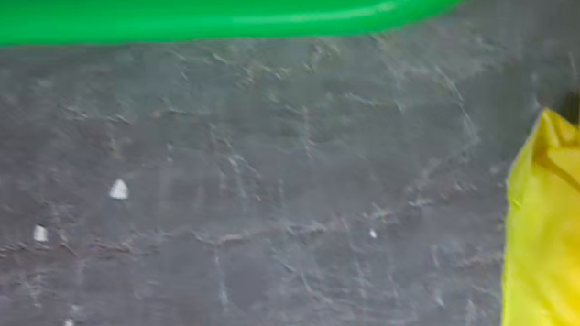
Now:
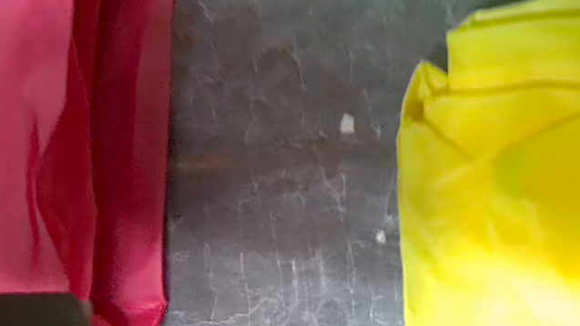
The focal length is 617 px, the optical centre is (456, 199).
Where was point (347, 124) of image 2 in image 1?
[40, 233]
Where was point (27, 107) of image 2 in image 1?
out of view
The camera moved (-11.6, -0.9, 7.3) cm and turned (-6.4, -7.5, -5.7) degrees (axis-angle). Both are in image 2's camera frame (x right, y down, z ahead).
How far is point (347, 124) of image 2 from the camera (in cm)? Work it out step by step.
Same point in image 1: (40, 233)
Lens distortion: small
With the camera's turn undone = (40, 233) rotated by (6.4, 7.5, 5.7) degrees = (149, 129)
Parallax in x = 149 - 347 = -198 px
Pixels from centre = 149 - 456 = -307 px
Depth = (focal length × move right - pixels from centre × move ahead) / parallax = (617 × (-11.6) - (-307) × 7.3) / (-198) = (-7157.2 - (-2241.1)) / (-198) = -4916.1 / (-198) = 24.8 cm
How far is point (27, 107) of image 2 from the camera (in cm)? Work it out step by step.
Same point in image 1: out of view, so can't triangulate
Depth ≈ 25.2 cm
